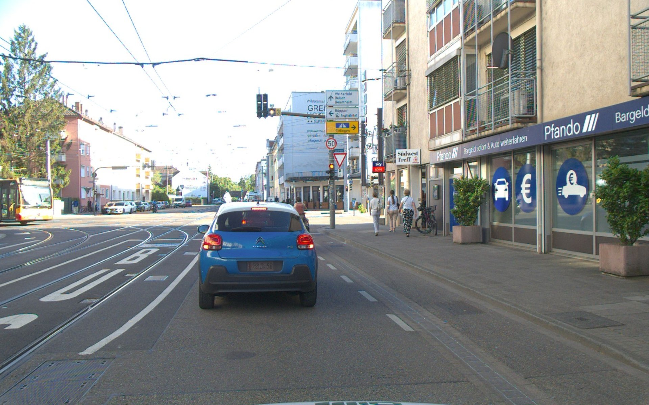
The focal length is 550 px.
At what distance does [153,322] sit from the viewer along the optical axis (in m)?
6.81

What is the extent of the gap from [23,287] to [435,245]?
10.4 metres

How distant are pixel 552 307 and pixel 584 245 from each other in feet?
17.2

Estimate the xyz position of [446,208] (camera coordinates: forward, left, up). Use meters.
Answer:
(19.33, -4.13, -0.32)

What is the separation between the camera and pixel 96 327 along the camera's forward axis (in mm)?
6582

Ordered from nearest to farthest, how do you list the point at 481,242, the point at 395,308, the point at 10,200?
the point at 395,308 < the point at 481,242 < the point at 10,200

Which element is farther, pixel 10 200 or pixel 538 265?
pixel 10 200

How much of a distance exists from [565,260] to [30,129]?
61.3 meters

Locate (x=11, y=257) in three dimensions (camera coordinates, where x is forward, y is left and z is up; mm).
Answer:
(15091, 8795, -1536)

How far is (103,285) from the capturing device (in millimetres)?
9773

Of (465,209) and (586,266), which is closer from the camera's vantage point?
(586,266)

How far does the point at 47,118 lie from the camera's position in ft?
198

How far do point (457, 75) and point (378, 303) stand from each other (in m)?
10.8

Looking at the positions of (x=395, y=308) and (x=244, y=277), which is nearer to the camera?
(x=244, y=277)

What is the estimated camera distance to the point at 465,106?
16202 mm

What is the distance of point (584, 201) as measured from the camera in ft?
38.3

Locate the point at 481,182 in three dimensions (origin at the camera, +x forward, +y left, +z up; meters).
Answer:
(15.79, -4.40, 0.46)

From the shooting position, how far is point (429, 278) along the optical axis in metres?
10.7

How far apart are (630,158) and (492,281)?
3647mm

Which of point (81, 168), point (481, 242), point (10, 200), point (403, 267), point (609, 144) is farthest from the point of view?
point (81, 168)

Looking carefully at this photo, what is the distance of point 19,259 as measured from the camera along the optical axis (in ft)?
48.0

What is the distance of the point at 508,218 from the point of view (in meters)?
16.3

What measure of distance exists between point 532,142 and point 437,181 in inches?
315
